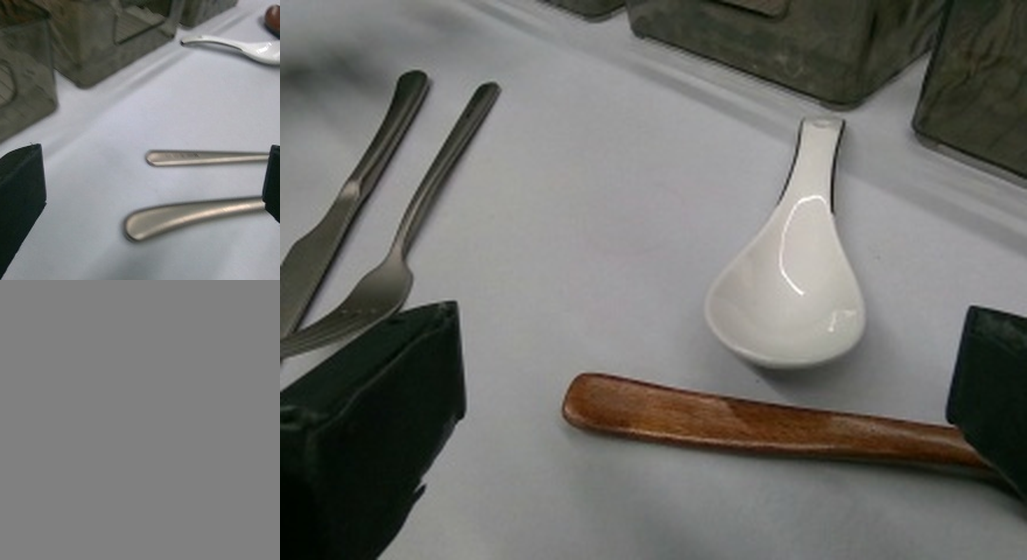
**Quick check: how far is the spot at x=147, y=121 from the knife near x=194, y=212? Round it. Write numbers in words.**
Eight centimetres.

**If you measured from the camera, would the fork near x=235, y=158 or the spot at x=169, y=244 be closer?**
The spot at x=169, y=244.

**What's the camera depth reading for the spot at x=147, y=121? Round it. Write numbers in words.**
Twenty-one centimetres.

**Depth-wise, which is further back, the spot at x=262, y=181 or the knife near x=194, y=212?**
The spot at x=262, y=181.

**Using depth, how far is the fork near x=235, y=158 from the spot at x=169, y=244? Round it. Write numbers in words.**
Nine centimetres.

**Quick check: how far is the spot at x=194, y=239 from the spot at x=101, y=55? Round it. Write numbers in words.**
Sixteen centimetres.

**Does the gap between the lens and the spot at x=78, y=190 exceed 10 centimetres? (yes/no)**
Yes.

**Which is the closer of the two, the spot at x=194, y=239 or the spot at x=101, y=55?**
The spot at x=194, y=239.

